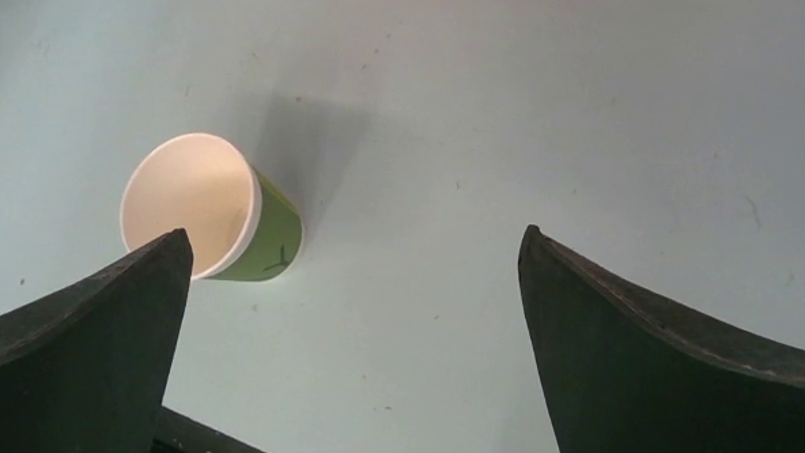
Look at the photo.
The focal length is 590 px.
- How far to the side of the end effector does the cup @ (199, 191) lie? Give it in inches. Count right as positive.
= -4
- Teleop check — nudging the hand 20 inches forward, would it still be short of the cup @ (199, 191)?
= No
